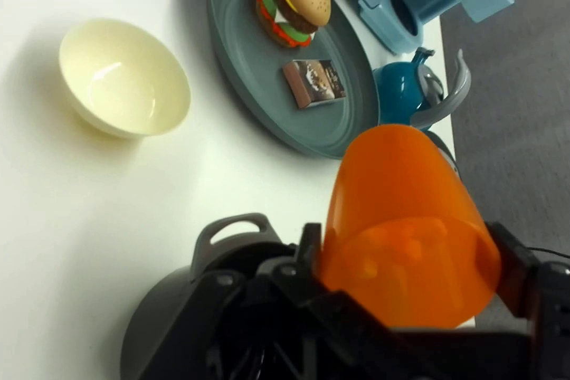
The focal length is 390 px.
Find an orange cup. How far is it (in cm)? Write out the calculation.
Pixel: (392, 174)
Endpoints: (327, 220), (489, 232)
Apparent span = √((489 − 327)² + (232 − 220)²) = 162 px
Physical span ≈ 6.3 cm
Distance = focal length × physical span ÷ apparent span = 390 × 6.3 ÷ 162 = 15.2 cm
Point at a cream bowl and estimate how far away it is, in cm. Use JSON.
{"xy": [124, 79], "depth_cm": 26.4}
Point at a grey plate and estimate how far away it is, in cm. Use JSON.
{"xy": [329, 124], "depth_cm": 44.6}
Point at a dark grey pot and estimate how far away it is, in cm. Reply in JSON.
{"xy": [160, 311], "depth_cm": 23.4}
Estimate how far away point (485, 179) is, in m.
1.18
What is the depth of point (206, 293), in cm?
10.7
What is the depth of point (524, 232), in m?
1.06
